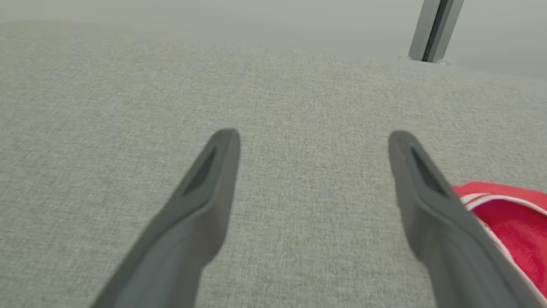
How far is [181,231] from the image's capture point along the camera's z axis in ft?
0.251

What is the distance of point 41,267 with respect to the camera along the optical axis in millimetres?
202

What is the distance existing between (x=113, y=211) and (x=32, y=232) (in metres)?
0.038

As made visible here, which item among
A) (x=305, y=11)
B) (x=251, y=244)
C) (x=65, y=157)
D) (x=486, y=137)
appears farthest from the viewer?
(x=305, y=11)

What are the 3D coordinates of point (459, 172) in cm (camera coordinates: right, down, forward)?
(12.7, 1.3, 25.9)

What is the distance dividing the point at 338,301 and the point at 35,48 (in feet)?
1.201

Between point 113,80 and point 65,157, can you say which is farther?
point 113,80

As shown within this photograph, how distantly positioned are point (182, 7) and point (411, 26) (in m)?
0.420

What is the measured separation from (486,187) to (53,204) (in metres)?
0.235

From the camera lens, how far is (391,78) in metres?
0.372

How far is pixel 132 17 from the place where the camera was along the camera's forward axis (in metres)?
0.741

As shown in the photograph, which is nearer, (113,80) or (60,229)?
(60,229)

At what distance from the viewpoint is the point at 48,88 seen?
32.6 cm

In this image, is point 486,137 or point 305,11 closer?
point 486,137

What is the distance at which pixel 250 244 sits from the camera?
21.2 cm

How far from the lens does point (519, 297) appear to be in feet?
0.194

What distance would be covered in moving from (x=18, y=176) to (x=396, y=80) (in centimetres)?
30.3

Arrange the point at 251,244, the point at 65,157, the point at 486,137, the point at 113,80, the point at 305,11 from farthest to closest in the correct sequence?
the point at 305,11, the point at 113,80, the point at 486,137, the point at 65,157, the point at 251,244

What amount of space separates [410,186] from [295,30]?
677 millimetres

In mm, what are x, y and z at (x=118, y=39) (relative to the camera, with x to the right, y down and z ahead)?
(-161, -121, 426)

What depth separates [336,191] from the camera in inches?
9.57

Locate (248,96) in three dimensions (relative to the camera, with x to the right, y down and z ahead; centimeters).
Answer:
(-2.0, -4.8, 32.6)

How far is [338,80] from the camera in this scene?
1.193ft
